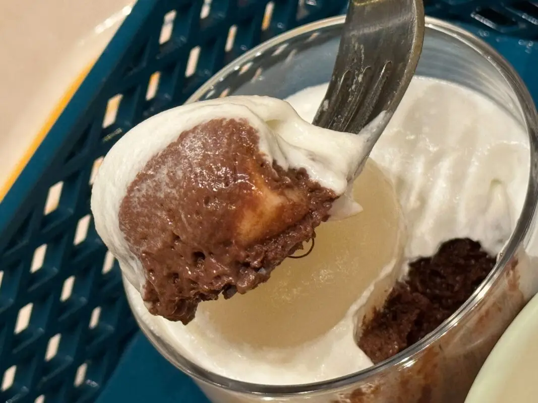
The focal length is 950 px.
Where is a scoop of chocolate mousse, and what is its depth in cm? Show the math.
Location: (215, 217)
Opposite edges: (144, 265), (304, 170)
Apparent span = sqrt((304 - 144)^2 + (265 - 170)^2) = 186 px
Actual span ≈ 2.7 cm
Depth = focal length * actual span / apparent span = 950 * 2.7 / 186 = 13.8 cm
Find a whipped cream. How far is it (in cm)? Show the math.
Location: (436, 206)
Opposite edges: (227, 376), (509, 115)
Apparent span = sqrt((509 - 227)^2 + (376 - 115)^2) = 384 px
Actual span ≈ 6.9 cm
Depth = focal length * actual span / apparent span = 950 * 6.9 / 384 = 17.1 cm
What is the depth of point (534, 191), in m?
0.14
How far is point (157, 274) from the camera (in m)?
0.14
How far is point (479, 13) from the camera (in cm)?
21.1
